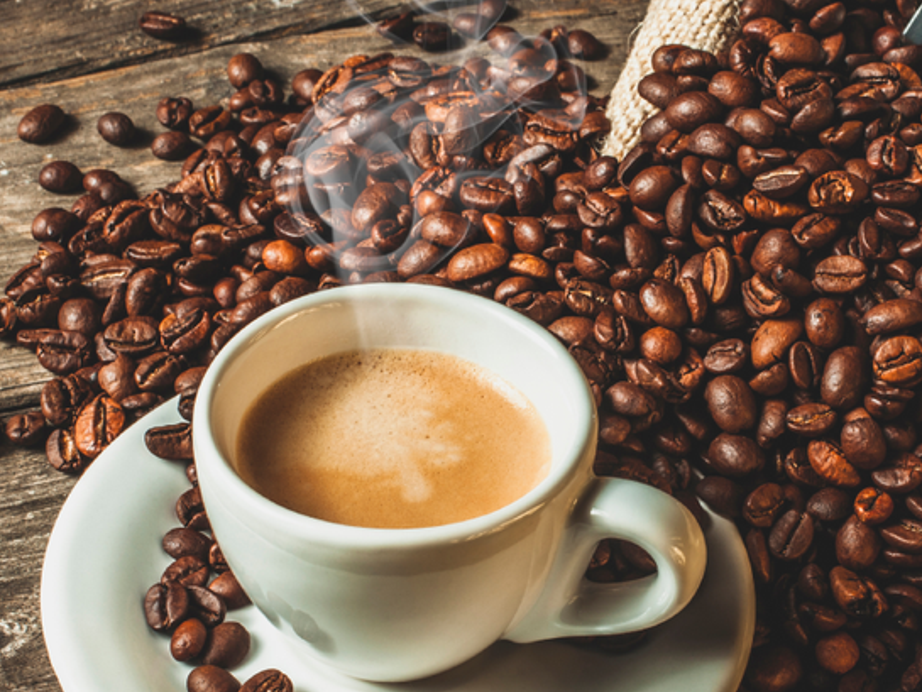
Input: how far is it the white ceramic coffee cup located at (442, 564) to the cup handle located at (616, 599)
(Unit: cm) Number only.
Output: 4.4
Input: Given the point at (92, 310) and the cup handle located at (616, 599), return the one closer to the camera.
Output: cup handle located at (616, 599)
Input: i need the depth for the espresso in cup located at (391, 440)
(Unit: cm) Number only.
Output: 26.1
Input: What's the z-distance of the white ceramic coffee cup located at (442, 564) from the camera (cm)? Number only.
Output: 22.8
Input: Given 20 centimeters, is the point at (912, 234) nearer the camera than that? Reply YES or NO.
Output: NO
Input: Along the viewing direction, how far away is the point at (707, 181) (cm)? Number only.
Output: 33.7
